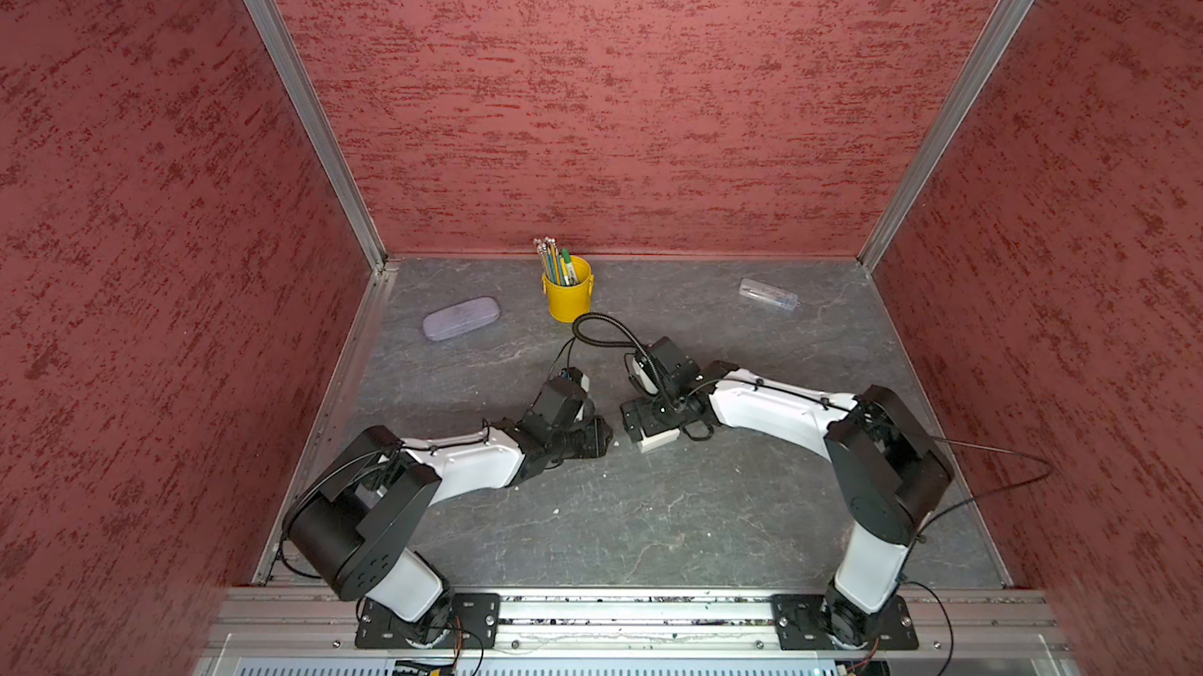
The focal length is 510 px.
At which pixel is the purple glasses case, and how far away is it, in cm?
(448, 321), 107.4 cm
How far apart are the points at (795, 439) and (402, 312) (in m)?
0.87
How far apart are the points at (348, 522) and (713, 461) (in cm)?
63.3
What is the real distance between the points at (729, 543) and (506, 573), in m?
0.36
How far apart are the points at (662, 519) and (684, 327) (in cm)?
41.3
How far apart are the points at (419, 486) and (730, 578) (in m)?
0.56
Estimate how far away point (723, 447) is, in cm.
94.0
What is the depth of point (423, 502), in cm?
47.0
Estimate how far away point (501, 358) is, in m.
1.06
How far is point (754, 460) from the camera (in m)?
0.92
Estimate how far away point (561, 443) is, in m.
0.76
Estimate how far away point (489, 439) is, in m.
0.62
